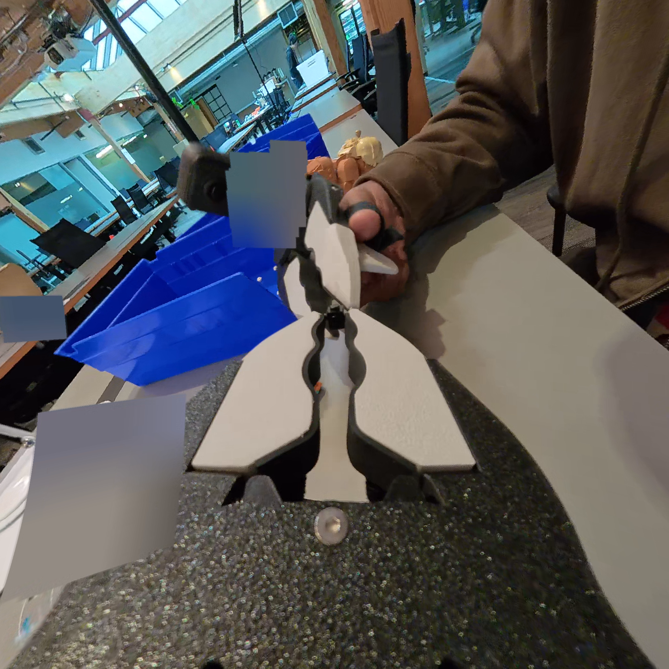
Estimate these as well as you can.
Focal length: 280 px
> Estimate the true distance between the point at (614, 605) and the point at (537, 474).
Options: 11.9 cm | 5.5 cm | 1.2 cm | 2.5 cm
11.9 cm
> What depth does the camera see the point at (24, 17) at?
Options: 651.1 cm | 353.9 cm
353.9 cm
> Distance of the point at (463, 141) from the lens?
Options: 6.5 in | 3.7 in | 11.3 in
11.3 in
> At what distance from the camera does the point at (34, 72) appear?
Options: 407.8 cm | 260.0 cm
407.8 cm
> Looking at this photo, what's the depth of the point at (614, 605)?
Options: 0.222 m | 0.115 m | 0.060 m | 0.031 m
0.115 m
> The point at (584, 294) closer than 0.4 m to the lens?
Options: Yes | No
Yes
